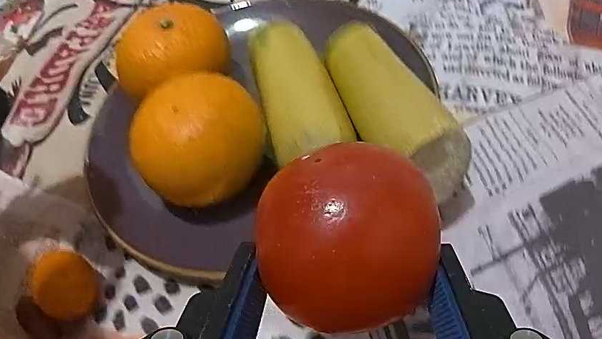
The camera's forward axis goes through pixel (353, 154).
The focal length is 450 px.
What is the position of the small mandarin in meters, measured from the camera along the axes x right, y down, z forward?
(-0.125, 0.061, 0.167)

